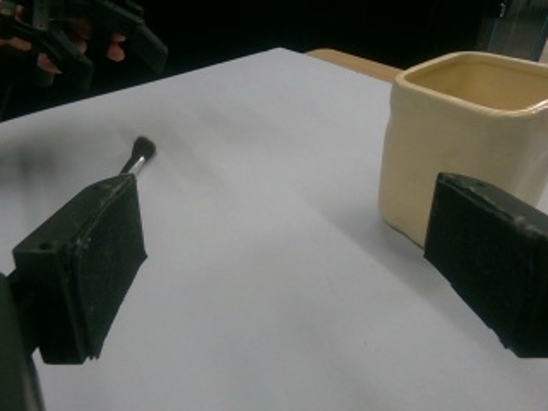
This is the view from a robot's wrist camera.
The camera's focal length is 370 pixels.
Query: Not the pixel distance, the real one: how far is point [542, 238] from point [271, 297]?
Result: Around 0.178 meters.
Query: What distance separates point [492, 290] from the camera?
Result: About 0.086 meters from the camera.
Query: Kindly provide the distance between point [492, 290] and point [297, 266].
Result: ~0.174 meters
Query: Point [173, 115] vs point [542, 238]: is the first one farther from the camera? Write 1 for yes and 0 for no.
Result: 1
